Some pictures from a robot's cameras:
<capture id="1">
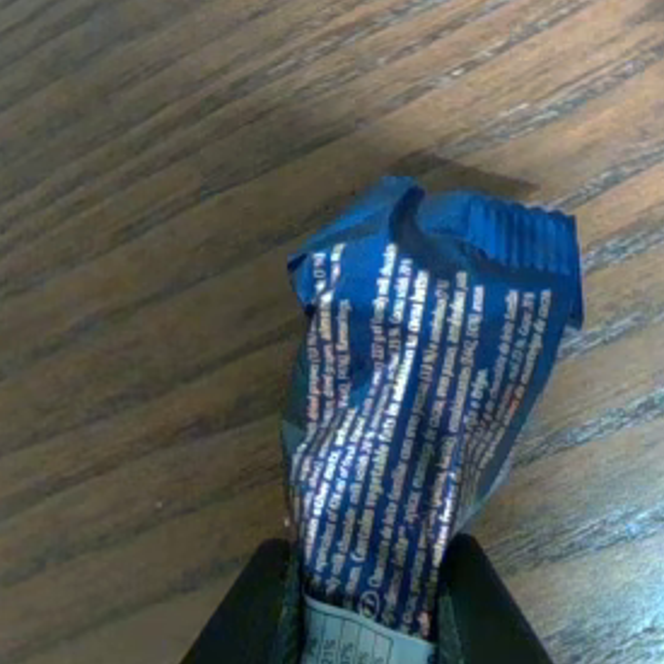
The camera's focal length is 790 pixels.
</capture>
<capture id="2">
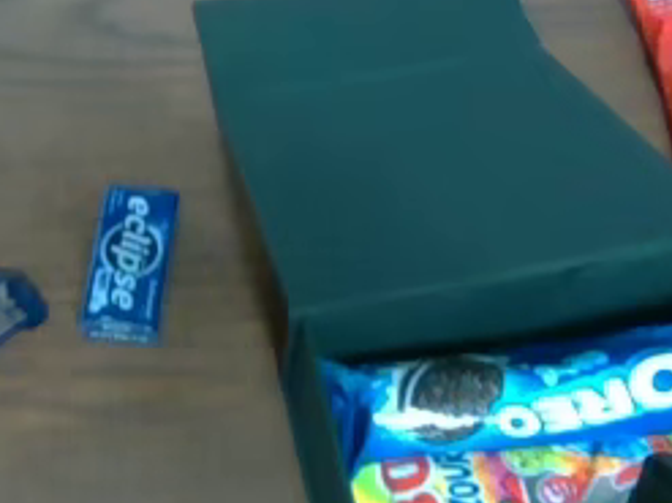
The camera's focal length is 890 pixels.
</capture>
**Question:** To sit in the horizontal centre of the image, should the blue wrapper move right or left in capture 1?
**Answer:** left

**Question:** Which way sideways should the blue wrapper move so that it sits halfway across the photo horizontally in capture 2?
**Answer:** right

